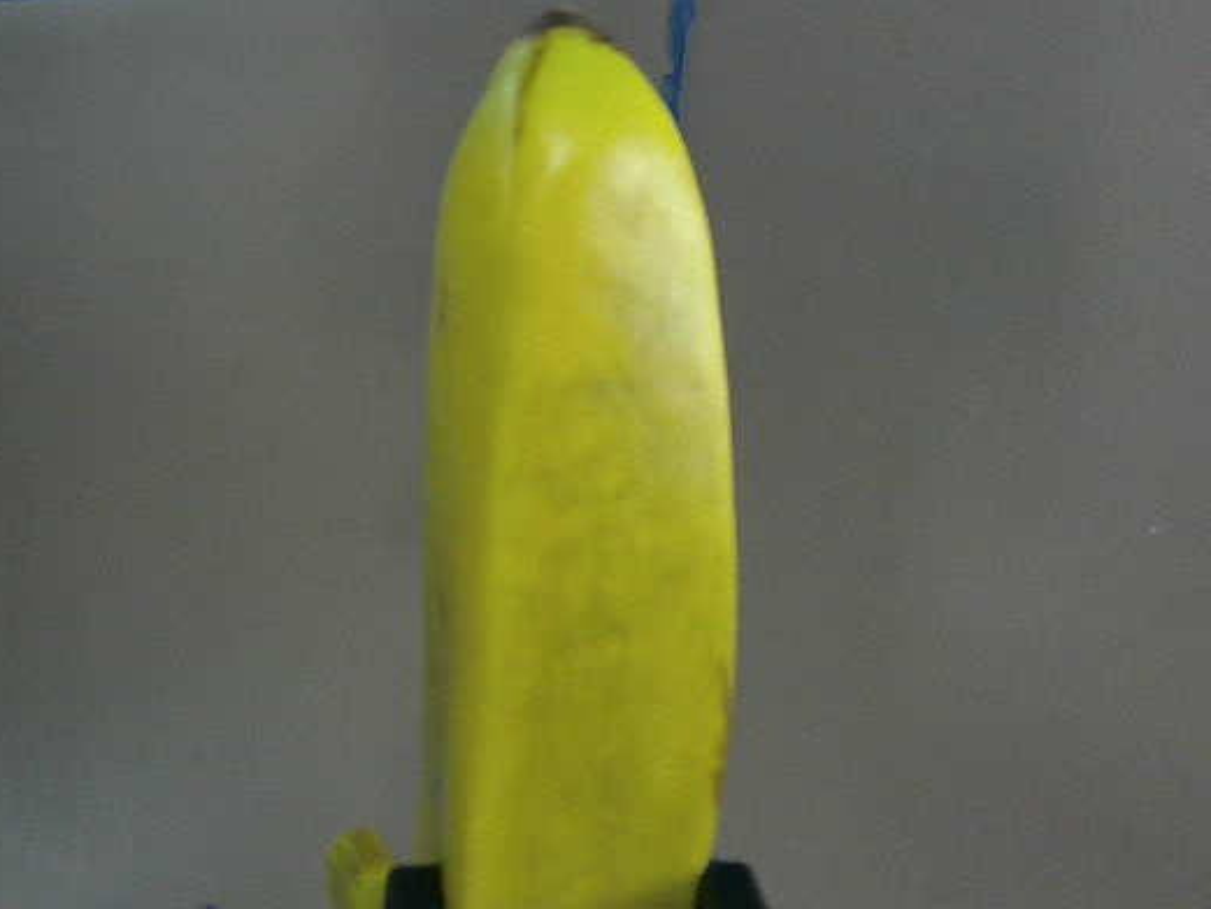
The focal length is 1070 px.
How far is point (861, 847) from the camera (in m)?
0.35
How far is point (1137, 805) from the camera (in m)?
0.33
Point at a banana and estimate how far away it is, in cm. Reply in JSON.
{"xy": [577, 466], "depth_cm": 11.4}
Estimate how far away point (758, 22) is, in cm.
39.4
